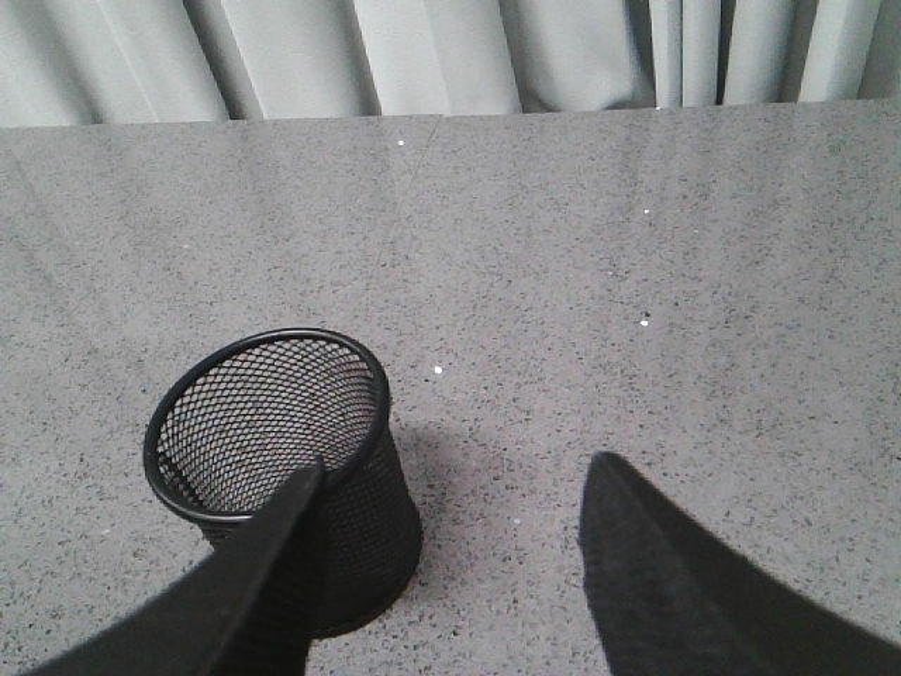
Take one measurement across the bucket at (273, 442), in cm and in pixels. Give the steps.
Actual span ≈ 12.6 cm
Edges: (197, 365), (417, 565)
Apparent span = √((417 - 197)² + (565 - 365)²) = 297 px
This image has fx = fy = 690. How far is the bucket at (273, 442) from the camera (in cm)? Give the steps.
Depth = focal length × actual span / apparent span = 690 × 12.6 / 297 = 29.3 cm
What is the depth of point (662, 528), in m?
0.086
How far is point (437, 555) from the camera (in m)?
0.307
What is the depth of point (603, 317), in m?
0.402
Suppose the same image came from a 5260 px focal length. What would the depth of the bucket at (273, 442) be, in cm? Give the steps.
Depth = focal length × actual span / apparent span = 5260 × 12.6 / 297 = 223.2 cm
